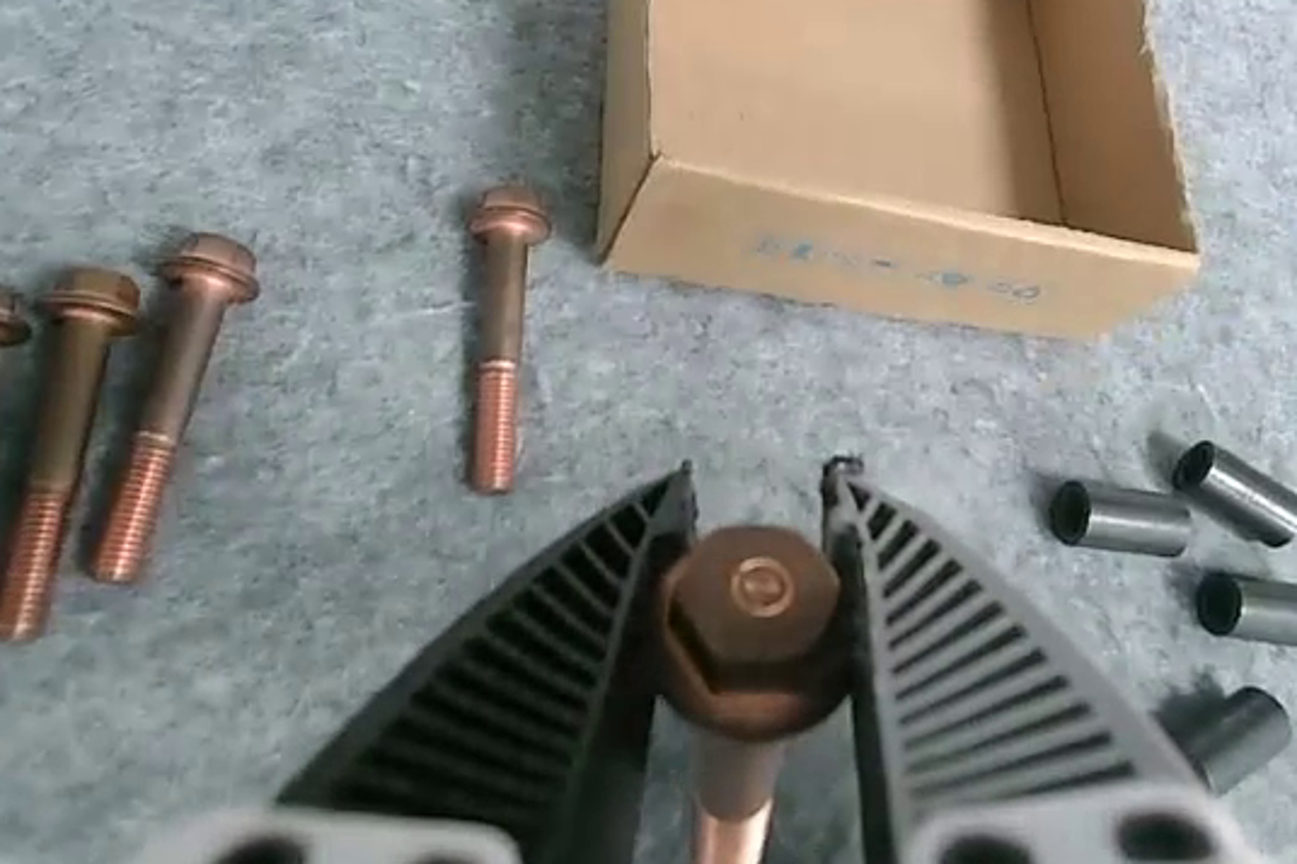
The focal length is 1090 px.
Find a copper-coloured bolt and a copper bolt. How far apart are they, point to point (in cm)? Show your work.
Copper-coloured bolt: pixel (209, 274), depth ~ 23.6 cm
Copper bolt: pixel (95, 303), depth ~ 22.3 cm
Difference across the image ~ 1.8 cm
Depth difference = 23.6 - 22.3 = 1.3 cm
Total distance = sqrt(difference across the image**2 + depth difference**2) = sqrt(1.8**2 + 1.3**2) = 2.2 cm
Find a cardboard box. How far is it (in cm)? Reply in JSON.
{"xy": [886, 102], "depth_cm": 34.6}
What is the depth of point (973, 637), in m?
0.100
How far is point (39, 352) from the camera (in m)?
0.227
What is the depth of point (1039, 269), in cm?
28.5
